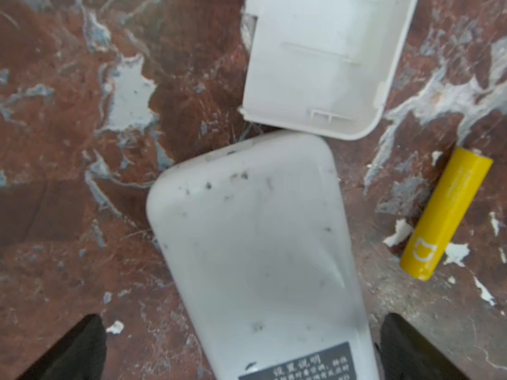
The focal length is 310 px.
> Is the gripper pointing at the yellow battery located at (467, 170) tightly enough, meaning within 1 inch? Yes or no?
No.
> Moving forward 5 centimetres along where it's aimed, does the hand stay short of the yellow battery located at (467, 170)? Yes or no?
No.
